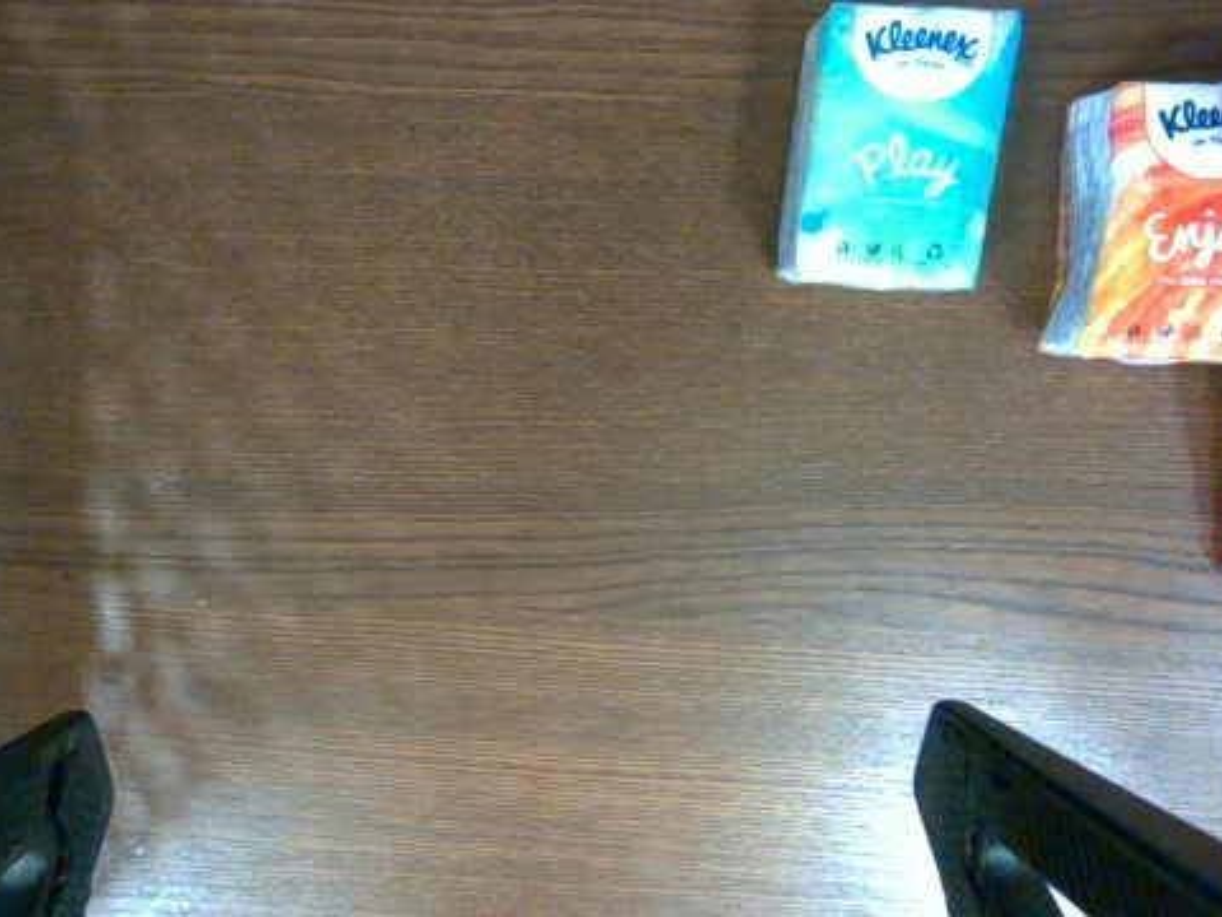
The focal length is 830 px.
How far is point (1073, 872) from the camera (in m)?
0.069
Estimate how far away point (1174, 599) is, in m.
0.274
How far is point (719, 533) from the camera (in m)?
0.282
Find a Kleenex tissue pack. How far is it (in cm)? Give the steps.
Pixel: (910, 64)
Opposite edges: (796, 132), (995, 159)
Span in the image = √((995 − 796)² + (159 − 132)²) = 201 px
Real span ≈ 5.5 cm
Distance = focal length × real span ÷ span in the image = 830 × 5.5 ÷ 201 = 22.7 cm
